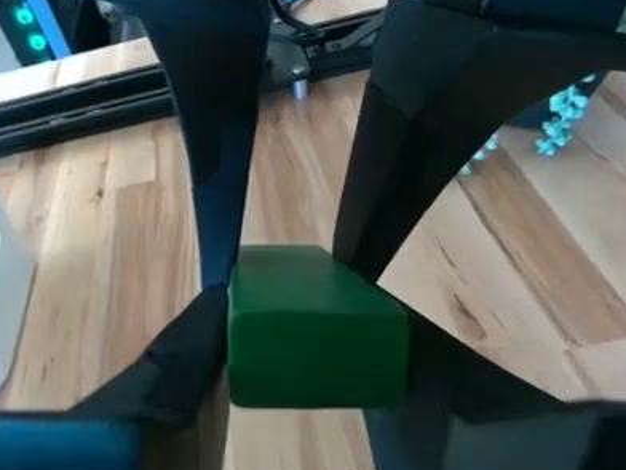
Depth of point <491, 83> from the viewer?
10.6 cm
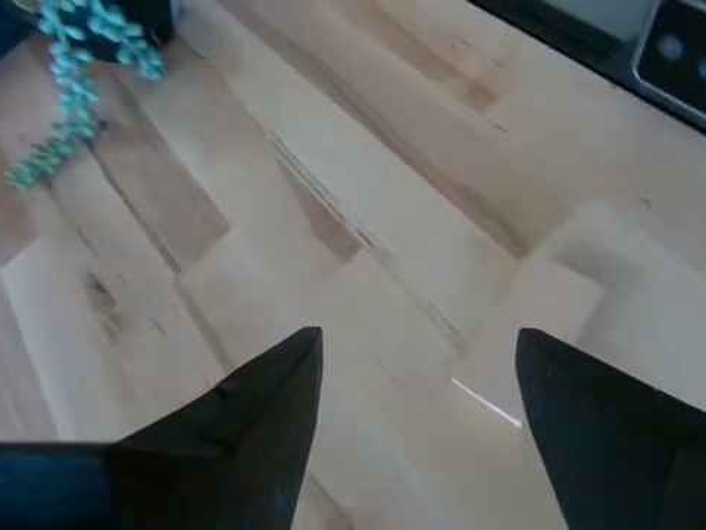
Depth of point <414, 103> from the viewer?
24.7 cm
